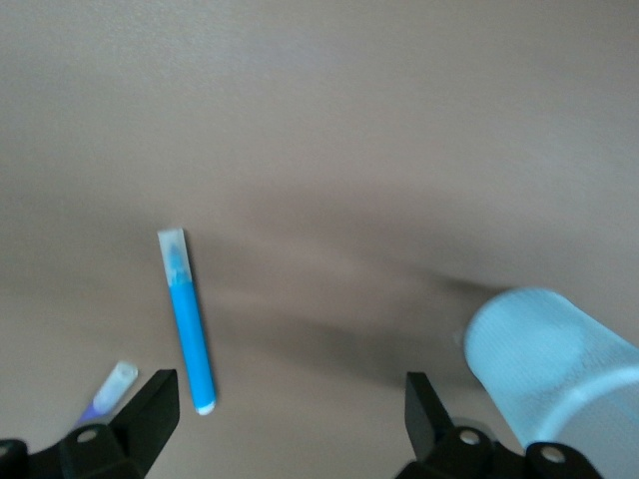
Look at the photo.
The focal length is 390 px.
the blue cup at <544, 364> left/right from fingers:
12cm right
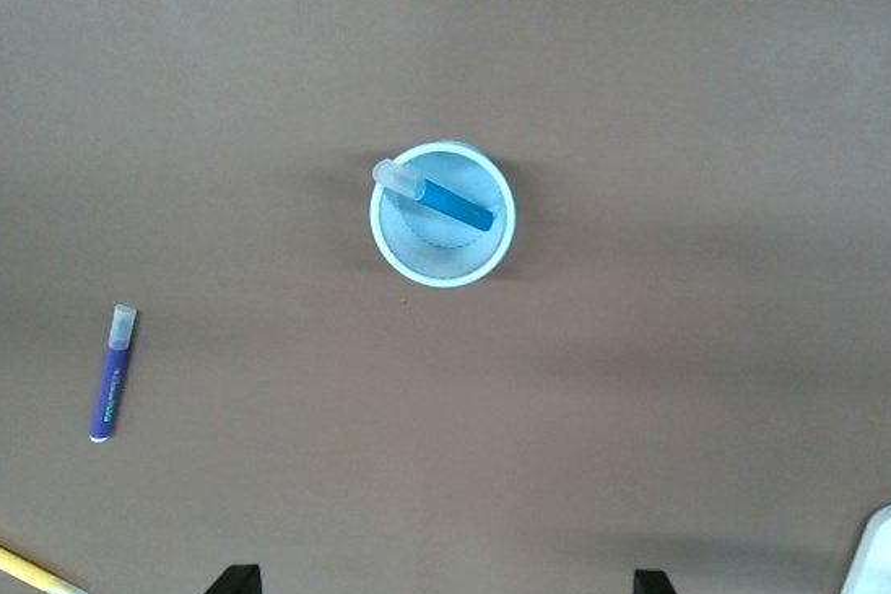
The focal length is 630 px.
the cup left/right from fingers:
2cm left
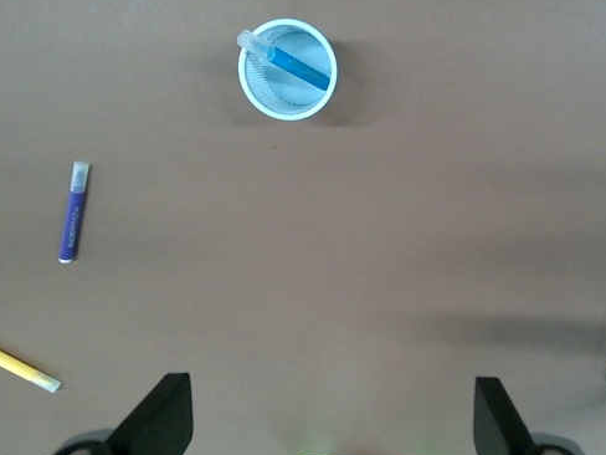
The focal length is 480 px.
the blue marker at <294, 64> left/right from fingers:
6cm left
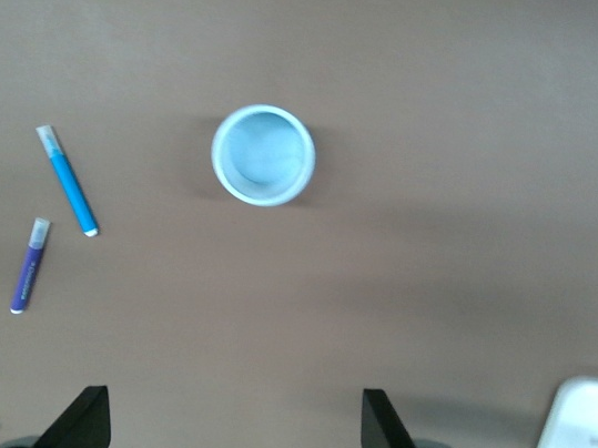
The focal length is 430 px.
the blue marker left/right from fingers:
22cm left
